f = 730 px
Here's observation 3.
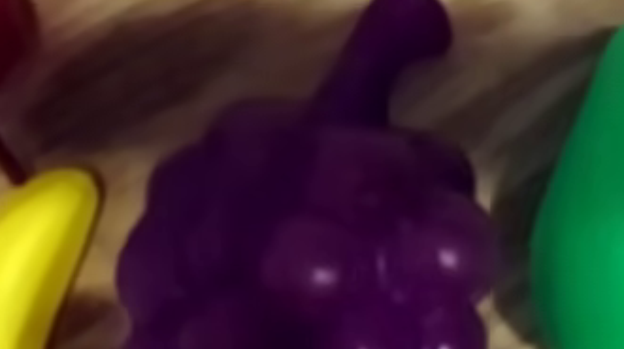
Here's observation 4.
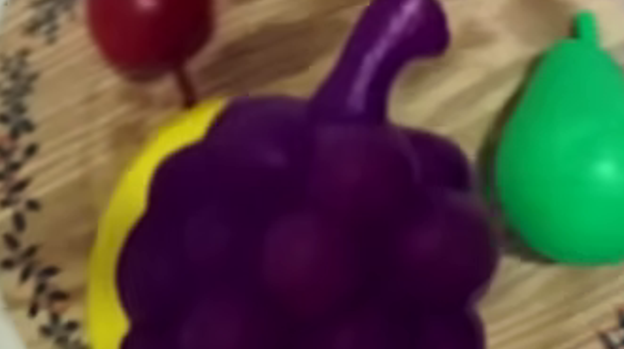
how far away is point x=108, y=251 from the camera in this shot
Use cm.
Roughly 27.3 centimeters
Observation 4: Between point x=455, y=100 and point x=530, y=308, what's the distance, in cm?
Roughly 9.2 centimeters
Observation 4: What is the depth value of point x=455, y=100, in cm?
Roughly 29.5 centimeters
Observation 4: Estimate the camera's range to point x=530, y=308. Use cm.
Roughly 29.3 centimeters
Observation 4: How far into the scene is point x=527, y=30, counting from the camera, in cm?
Roughly 28.9 centimeters
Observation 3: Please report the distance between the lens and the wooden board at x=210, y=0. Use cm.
Roughly 17.0 centimeters
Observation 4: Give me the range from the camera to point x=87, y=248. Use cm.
Roughly 30.8 centimeters
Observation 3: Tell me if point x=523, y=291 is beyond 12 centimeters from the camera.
Yep
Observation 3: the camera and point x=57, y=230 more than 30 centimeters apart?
Nope
